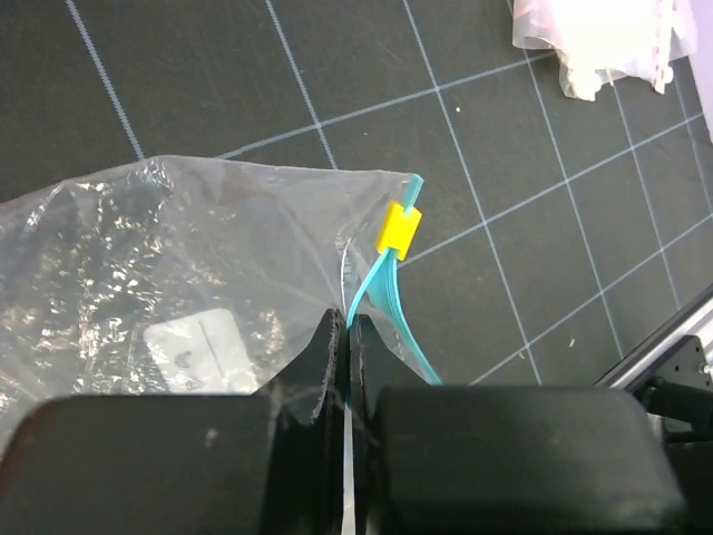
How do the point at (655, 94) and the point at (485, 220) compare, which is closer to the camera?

The point at (485, 220)

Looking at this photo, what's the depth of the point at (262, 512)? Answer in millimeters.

About 31 millimeters

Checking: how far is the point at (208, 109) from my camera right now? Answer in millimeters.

About 256 millimeters

